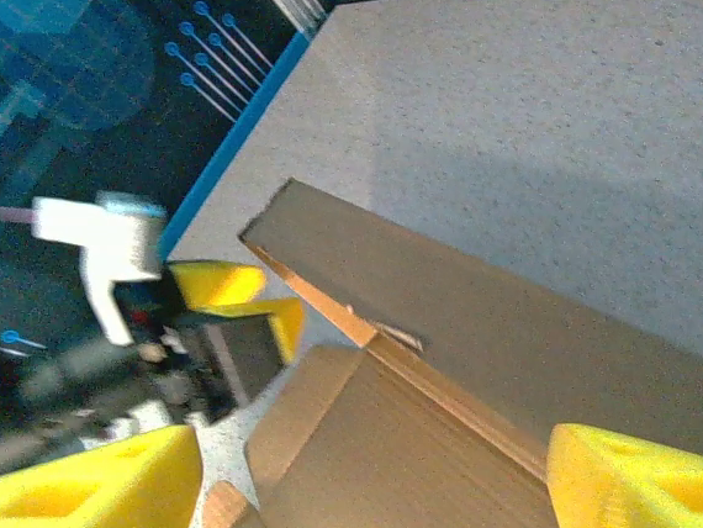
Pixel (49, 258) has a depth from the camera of 66.4 centimetres.
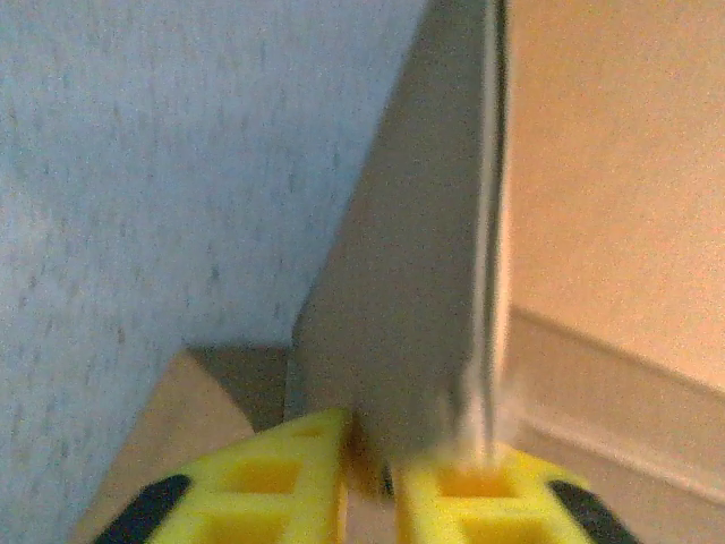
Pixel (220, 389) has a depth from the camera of 16.1 centimetres.
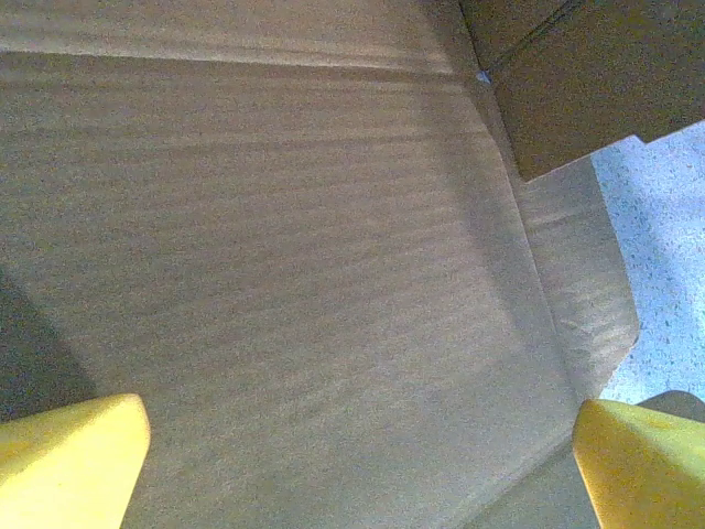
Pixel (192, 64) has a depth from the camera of 12.4 centimetres.
